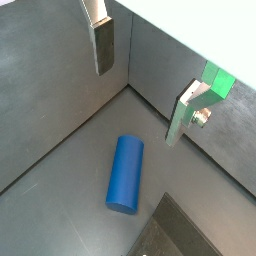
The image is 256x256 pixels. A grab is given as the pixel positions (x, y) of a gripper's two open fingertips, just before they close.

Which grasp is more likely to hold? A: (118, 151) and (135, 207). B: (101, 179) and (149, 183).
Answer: B

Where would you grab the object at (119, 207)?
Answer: [[106, 170], [146, 180]]

